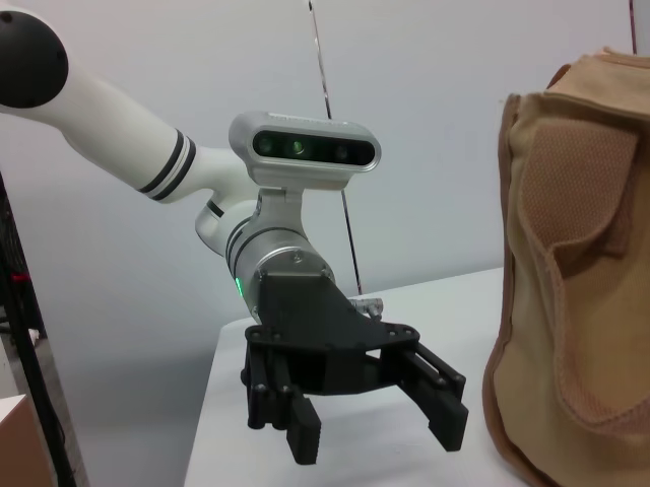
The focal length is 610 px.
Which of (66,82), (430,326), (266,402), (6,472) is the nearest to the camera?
(266,402)

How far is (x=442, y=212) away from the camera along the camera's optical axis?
814 mm

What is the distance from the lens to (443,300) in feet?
2.498

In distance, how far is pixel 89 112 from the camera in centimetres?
47.7

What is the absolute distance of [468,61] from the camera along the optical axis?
2.530ft

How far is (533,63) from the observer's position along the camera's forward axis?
78.1 centimetres

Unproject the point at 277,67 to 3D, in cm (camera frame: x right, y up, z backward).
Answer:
(-6.5, 21.5, -74.5)

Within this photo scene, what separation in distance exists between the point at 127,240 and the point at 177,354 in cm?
16.5

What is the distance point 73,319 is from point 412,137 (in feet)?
1.614

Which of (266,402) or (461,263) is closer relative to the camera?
(266,402)

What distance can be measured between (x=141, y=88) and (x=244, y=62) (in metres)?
0.125

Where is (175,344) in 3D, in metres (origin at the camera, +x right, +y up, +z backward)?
(-0.207, -0.131, -0.814)

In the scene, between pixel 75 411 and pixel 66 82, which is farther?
pixel 75 411

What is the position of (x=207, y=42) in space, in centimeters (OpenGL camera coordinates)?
(-14.6, 24.0, -72.9)

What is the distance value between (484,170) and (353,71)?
0.704 feet

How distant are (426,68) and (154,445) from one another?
61.5 cm

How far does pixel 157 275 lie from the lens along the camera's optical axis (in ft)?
2.595

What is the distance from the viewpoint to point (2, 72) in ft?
1.325

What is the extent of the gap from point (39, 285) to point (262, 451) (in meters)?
0.435

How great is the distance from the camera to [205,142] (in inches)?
29.72

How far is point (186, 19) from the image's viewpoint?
2.366ft

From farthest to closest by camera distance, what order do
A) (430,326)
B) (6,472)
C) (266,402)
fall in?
(6,472), (430,326), (266,402)
